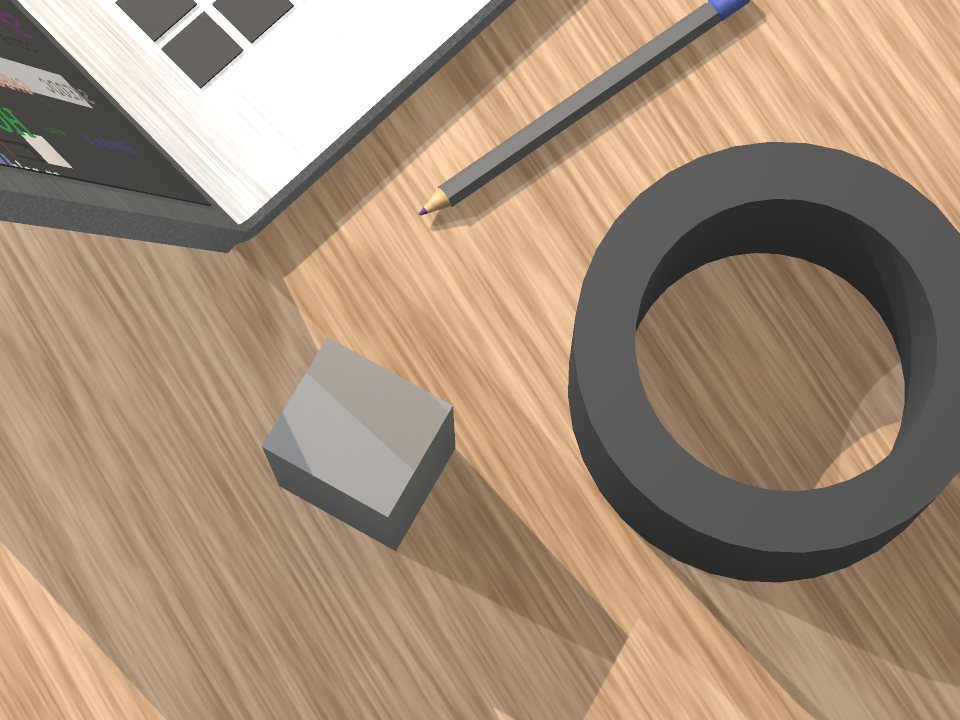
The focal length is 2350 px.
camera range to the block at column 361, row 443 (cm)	58
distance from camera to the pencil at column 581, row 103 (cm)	65
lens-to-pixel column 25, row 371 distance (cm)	64
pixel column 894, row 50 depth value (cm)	66
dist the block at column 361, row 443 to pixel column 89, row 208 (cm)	9
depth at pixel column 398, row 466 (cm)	58
